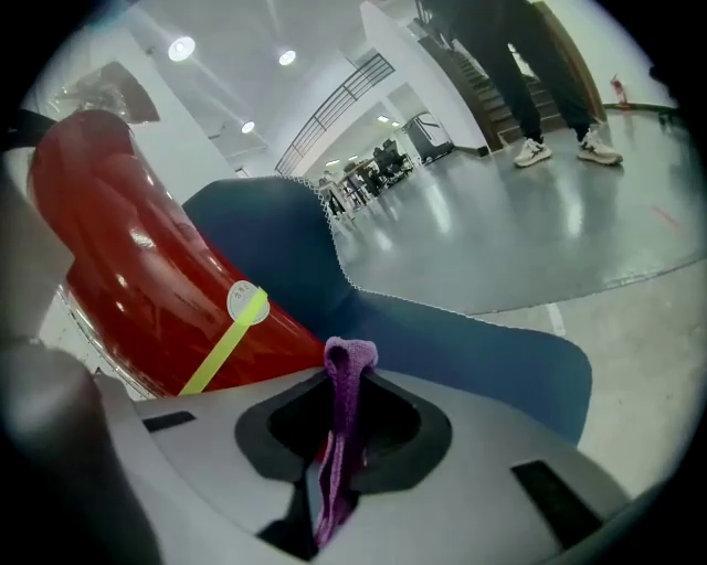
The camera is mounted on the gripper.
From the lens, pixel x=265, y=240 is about 10.4 in away.
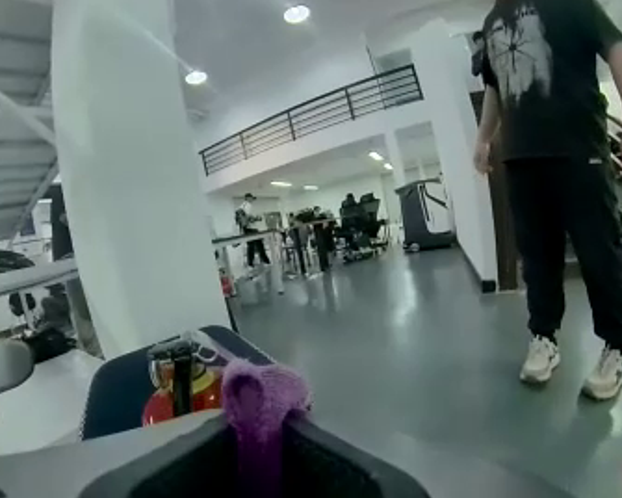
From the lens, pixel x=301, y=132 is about 230.6 in away.
